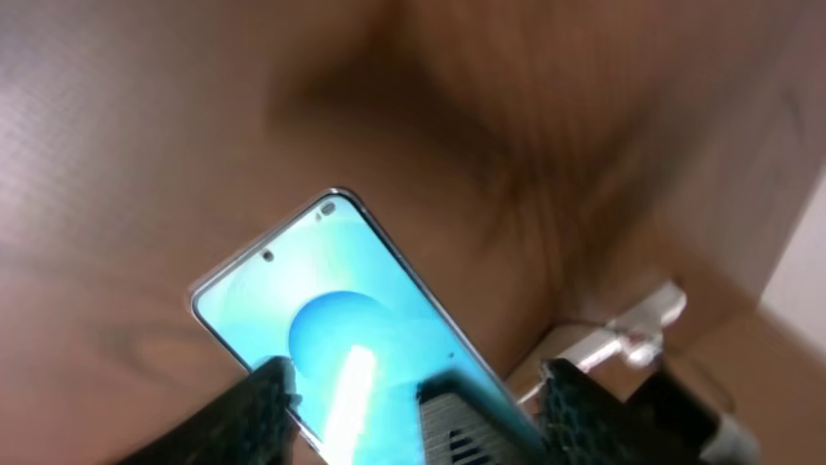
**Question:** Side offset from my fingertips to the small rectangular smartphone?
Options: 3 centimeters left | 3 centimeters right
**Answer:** 3 centimeters left

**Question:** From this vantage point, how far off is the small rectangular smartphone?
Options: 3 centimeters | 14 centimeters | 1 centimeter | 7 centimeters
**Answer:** 14 centimeters

